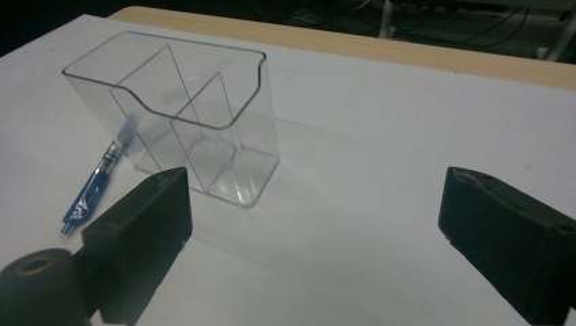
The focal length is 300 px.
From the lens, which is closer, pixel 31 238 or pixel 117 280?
pixel 117 280

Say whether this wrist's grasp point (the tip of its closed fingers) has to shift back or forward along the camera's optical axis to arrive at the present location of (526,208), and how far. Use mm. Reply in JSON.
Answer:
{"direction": "back", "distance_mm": 47}

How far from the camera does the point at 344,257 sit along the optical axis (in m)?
0.203

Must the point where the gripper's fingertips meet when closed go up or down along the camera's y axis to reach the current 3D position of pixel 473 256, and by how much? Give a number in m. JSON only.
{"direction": "down", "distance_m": 0.019}

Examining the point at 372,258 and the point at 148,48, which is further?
the point at 148,48

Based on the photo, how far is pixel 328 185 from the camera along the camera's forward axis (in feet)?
0.795

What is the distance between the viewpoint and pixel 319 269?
198mm

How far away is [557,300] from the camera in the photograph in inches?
2.35

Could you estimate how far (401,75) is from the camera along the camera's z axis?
1.082 feet

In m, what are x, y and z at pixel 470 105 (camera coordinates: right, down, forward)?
(0.180, -0.056, 0.289)

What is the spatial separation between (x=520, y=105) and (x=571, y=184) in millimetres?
93

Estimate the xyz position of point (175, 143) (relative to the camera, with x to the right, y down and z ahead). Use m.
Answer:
(-0.075, -0.013, 0.199)

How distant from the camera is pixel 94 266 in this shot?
60mm

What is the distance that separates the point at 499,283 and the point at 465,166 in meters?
0.198

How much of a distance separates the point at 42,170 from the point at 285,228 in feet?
0.809

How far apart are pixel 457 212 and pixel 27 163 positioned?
369 millimetres

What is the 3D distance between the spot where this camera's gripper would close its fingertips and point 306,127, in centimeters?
18.3

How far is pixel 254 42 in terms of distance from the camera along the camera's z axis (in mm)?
459

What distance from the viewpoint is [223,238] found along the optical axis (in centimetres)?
21.9

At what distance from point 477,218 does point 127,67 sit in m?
0.245

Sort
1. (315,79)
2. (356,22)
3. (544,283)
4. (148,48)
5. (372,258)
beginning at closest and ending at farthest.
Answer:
(544,283) → (372,258) → (148,48) → (315,79) → (356,22)

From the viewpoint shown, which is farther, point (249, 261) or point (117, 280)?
point (249, 261)

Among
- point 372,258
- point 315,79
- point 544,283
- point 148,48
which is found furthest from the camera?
point 315,79

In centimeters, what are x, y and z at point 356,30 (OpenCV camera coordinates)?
(38.6, -73.7, 164.3)

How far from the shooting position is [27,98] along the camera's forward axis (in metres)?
0.370

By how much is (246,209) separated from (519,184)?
0.214 metres

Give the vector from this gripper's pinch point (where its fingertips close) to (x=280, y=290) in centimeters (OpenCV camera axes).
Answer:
(-1.3, 7.6, 7.9)
